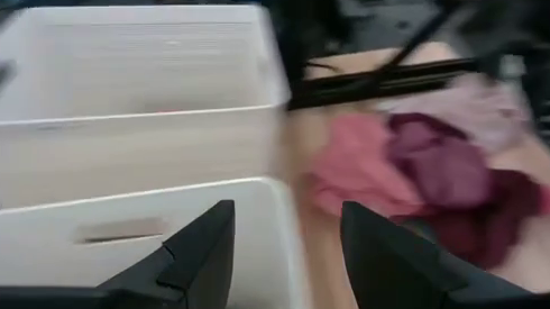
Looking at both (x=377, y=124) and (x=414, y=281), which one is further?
(x=377, y=124)

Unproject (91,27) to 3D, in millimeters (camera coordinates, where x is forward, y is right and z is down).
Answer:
(557, -291, -201)

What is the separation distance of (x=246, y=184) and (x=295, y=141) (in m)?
0.36

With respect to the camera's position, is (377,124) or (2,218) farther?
(377,124)

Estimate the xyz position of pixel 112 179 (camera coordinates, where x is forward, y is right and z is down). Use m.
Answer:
(0.405, -0.185, 0.028)

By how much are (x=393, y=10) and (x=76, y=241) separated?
3164mm

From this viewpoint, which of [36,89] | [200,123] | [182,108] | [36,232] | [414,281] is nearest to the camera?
[414,281]

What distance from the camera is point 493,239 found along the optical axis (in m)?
0.41

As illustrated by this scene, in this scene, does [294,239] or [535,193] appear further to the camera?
[535,193]

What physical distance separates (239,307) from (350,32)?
269.8 centimetres

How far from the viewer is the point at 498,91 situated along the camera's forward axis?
0.59 meters

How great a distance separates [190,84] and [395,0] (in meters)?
2.92

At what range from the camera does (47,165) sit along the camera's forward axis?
0.37 meters

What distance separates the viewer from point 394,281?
2.90 inches

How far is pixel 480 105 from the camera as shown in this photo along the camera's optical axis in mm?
584

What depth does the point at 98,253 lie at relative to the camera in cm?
31.6

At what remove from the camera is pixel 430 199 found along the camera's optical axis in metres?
0.44

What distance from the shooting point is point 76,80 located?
1.963 ft

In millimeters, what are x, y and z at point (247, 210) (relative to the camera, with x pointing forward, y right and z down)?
(304, -24, 47)

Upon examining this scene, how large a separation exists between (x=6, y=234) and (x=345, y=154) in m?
0.37

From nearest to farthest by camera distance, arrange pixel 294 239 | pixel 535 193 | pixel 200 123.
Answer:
pixel 294 239
pixel 200 123
pixel 535 193

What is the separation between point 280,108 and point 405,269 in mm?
314

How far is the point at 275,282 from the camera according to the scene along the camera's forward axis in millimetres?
365
